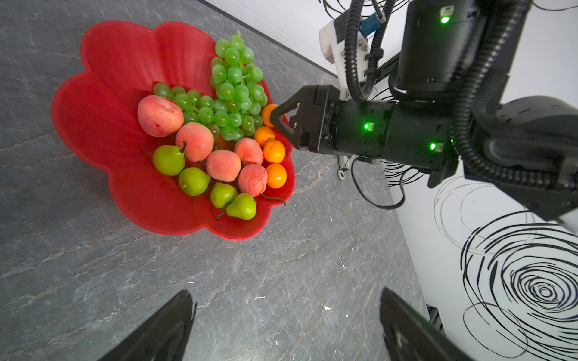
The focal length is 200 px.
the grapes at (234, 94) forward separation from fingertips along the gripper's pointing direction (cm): 21
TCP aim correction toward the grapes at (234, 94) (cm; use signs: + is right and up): (-7, +7)
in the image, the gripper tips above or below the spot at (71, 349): above
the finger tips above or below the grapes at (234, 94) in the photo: below
